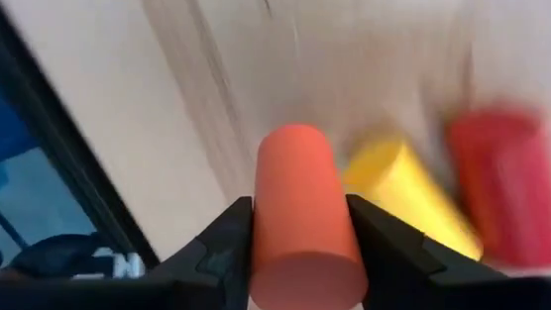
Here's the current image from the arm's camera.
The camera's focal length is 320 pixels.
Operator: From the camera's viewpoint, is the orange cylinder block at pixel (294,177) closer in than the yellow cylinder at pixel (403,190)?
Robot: Yes.
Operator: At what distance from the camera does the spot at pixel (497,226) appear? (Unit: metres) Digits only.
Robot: 0.121
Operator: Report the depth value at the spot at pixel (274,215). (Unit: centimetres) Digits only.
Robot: 8.2
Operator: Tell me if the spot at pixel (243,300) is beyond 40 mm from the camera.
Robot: Yes.
